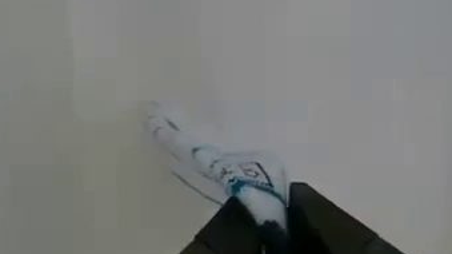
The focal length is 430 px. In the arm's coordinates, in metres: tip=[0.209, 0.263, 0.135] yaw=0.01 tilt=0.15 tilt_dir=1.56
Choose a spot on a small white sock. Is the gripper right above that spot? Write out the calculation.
Small white sock: at (260, 205)
Going straight down, the gripper lands at: (245, 112)
Error right in the image ~ -0.004 m
Error up in the image ~ 0.007 m (as if seen from straight overhead; perspective puts the point's pixel below the landing spot)
Image right, in the arm's axes = (cos(yaw), sin(yaw)) = (cos(0.01), sin(0.01)) = (1.000, 0.010)
Image up, in the arm's axes = (-sin(yaw), cos(yaw)) = (-0.010, 1.000)
Move = error right * image right + error up * image up = -0.004 * (1.000, 0.010) + 0.007 * (-0.010, 1.000) = (-0.004, 0.007) m
Target = tip + move = (0.209, 0.263) + (-0.004, 0.007) = (0.205, 0.270) m
Length of the move = sqrt((-0.004)**2 + 0.007**2) = 0.008 m
Lined up (within 0.02 m)? 0.008 < 0.02, so yes
